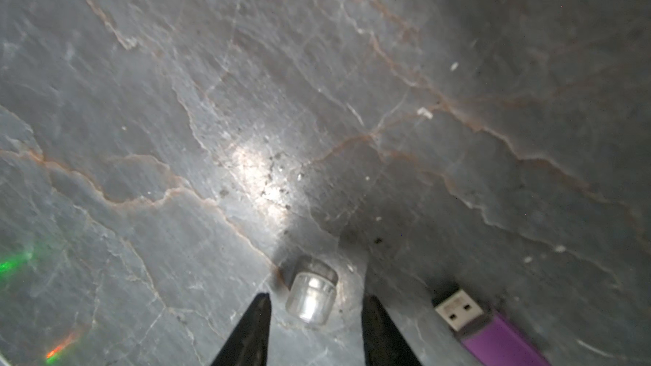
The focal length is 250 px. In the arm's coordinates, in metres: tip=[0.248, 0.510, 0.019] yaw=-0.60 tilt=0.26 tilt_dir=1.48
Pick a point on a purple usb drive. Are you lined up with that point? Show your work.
Purple usb drive: at (484, 332)
Going straight down, the gripper lands at: (321, 303)
Gap right in the picture ≈ 0.057 m
Gap up in the picture ≈ -0.001 m
Picture right, in the arm's axes = (cos(yaw), sin(yaw)) = (cos(-0.60), sin(-0.60)) = (0.825, -0.565)
Picture up, in the arm's axes = (-sin(yaw), cos(yaw)) = (0.565, 0.825)
Move = gap right * picture right + gap up * picture up = 0.057 * (0.825, -0.565) + (-0.001) * (0.565, 0.825) = (0.046, -0.033) m
Target = tip + move = (0.248, 0.510) + (0.046, -0.033) = (0.294, 0.477) m
Distance to move = sqrt(0.046^2 + (-0.033)^2) = 0.057 m
Lined up (within 0.02 m)? 0.057 >= 0.02, so no
